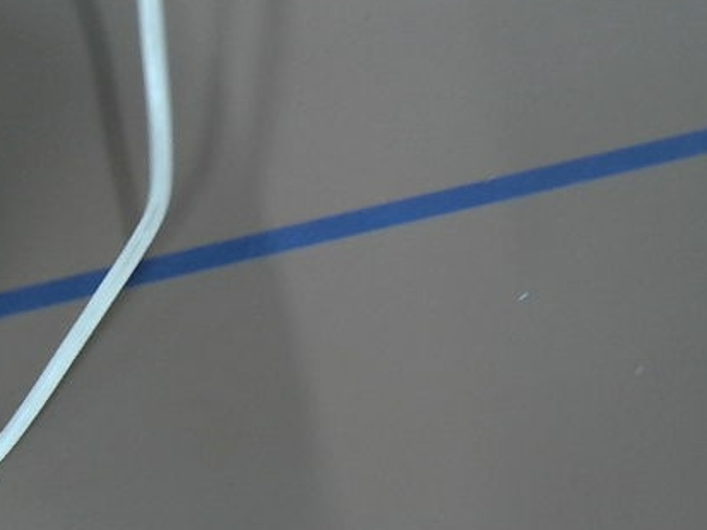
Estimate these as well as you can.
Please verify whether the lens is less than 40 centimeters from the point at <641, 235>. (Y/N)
Y.
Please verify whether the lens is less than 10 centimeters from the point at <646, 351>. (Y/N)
N.
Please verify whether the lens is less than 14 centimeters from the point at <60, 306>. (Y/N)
N.
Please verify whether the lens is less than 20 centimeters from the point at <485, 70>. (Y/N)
N.
